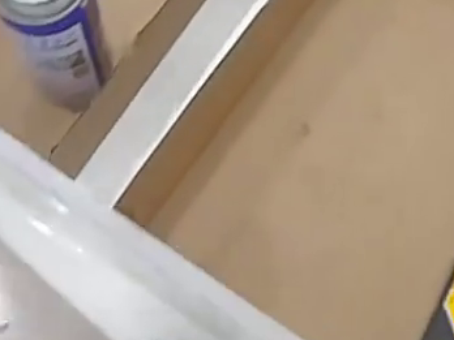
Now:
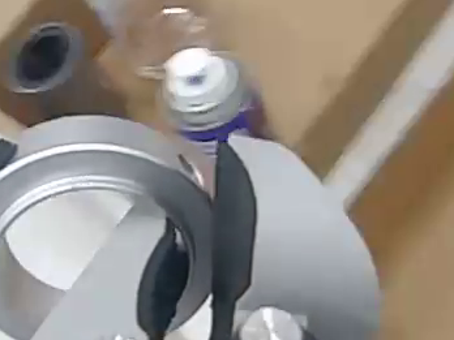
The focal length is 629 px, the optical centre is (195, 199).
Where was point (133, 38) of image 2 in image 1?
out of view
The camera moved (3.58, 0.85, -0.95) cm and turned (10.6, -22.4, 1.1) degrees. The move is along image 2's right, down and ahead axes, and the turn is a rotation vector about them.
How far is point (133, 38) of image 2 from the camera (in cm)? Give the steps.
Same point in image 1: out of view, so can't triangulate
Depth by eye ~ 38.3 cm
